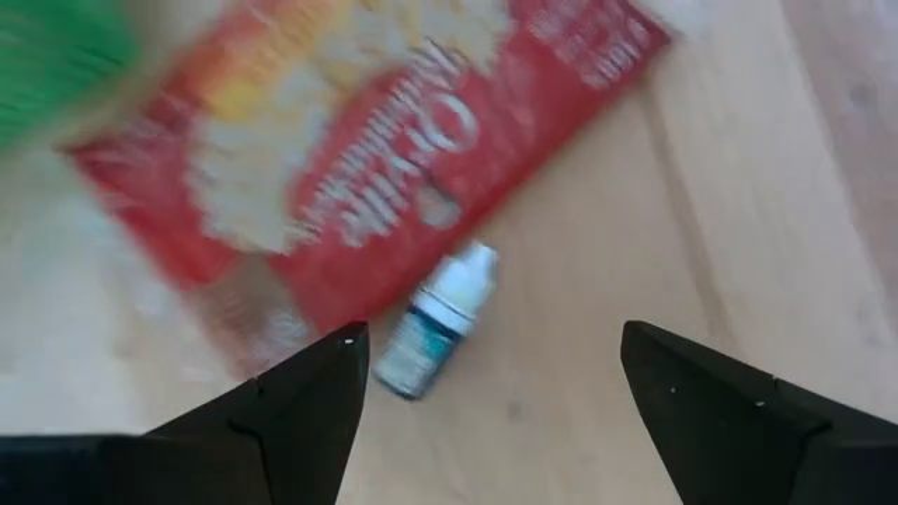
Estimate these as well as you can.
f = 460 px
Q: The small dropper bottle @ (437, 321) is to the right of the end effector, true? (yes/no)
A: No
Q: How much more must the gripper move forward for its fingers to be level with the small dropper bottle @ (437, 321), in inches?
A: 0.7 inches
